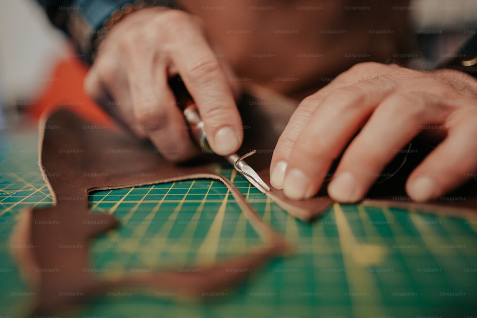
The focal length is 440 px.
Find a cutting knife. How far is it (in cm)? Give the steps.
Position in the image: (203, 137)
Edge pixels: (169, 81), (262, 192)
Size in the image = √((262 − 169)² + (192 − 81)²) = 145 px
Real size ≈ 8.5 cm
Distance from the camera = focal length × real size ÷ size in the image = 440 × 8.5 ÷ 145 = 25.8 cm
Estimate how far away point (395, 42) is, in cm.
36.6
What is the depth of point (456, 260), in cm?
16.1
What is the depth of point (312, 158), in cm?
19.2
